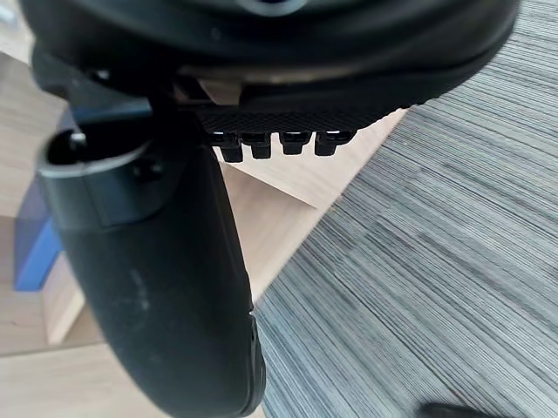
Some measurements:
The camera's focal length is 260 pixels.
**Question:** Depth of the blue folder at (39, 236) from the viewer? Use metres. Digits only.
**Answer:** 0.429

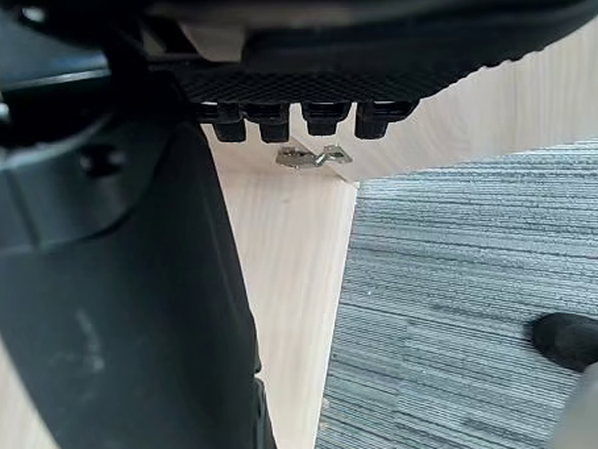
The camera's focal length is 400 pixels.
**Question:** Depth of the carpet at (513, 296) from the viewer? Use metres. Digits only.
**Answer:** 0.545

